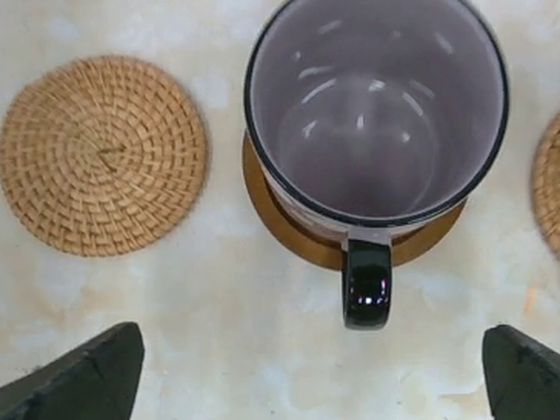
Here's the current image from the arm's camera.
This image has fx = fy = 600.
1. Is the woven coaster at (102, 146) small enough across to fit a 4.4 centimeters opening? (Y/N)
N
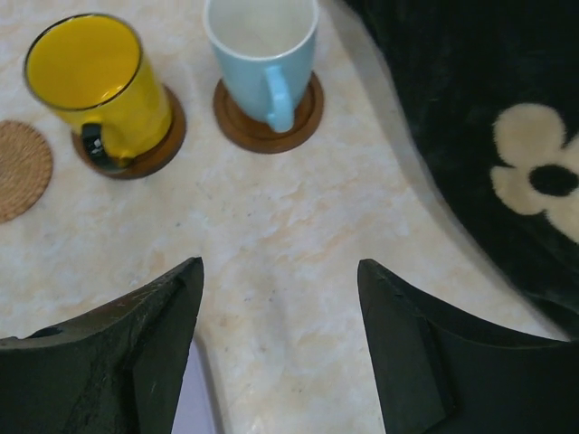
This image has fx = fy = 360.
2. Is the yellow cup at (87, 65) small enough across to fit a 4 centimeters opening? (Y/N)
N
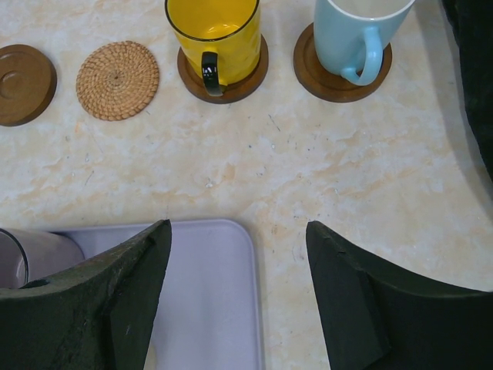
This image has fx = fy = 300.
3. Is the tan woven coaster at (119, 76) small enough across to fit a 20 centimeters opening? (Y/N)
Y
